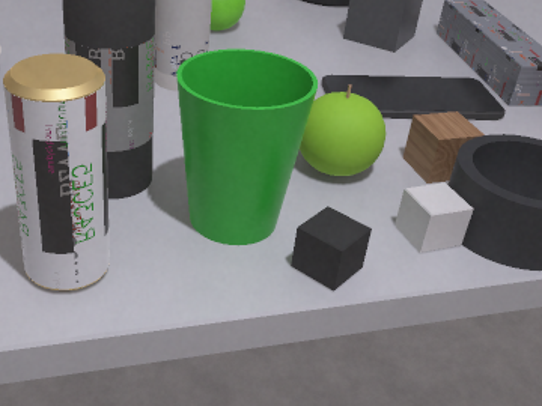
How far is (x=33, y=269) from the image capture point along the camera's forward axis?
15.99 inches

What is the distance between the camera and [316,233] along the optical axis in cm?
43.7

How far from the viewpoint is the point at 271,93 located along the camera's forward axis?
47.8 centimetres

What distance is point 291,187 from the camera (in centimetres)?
53.7

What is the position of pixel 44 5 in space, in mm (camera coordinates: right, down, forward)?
(-266, -234, 803)

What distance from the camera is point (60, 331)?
1.274ft

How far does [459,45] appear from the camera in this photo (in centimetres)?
77.9

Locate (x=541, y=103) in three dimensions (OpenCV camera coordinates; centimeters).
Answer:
(24.8, -9.4, 69.5)

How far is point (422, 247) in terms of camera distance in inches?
19.09

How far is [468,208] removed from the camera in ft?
1.579

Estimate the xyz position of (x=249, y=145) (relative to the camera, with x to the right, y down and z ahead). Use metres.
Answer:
(-0.014, -0.034, 0.417)

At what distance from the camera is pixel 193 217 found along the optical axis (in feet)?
1.560
